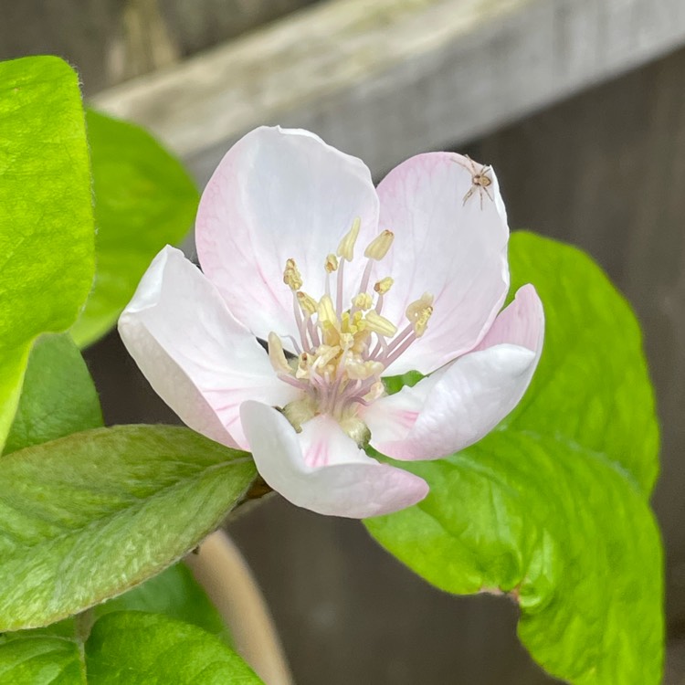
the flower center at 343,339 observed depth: 16.3 cm
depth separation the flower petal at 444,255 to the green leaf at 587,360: 2.4 cm
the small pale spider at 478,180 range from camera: 14.6 cm
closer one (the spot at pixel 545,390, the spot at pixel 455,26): the spot at pixel 545,390
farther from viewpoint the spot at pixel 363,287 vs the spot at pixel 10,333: the spot at pixel 363,287
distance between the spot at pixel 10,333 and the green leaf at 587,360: 7.9 cm
